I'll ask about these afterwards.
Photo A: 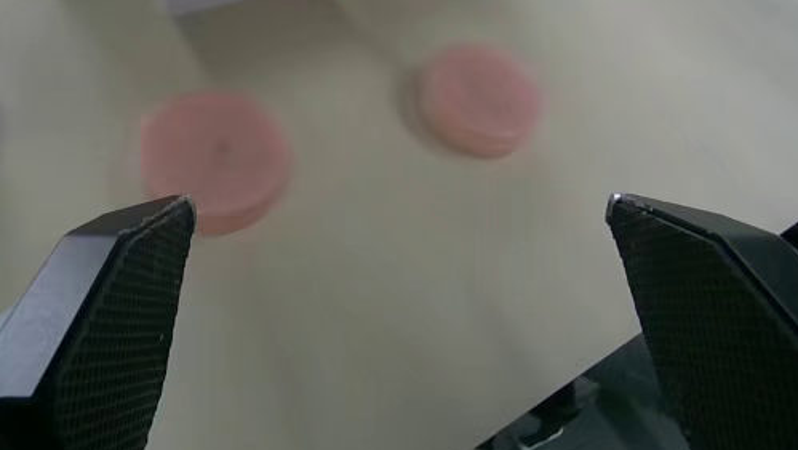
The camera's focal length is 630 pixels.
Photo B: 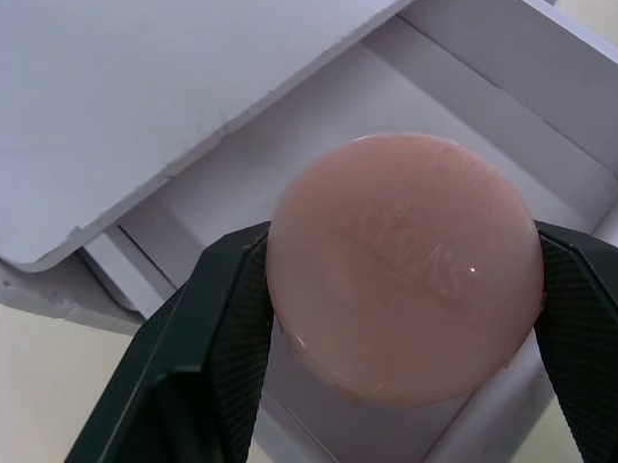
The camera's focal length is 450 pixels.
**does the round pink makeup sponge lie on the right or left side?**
Right

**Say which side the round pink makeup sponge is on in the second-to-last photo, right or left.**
Left

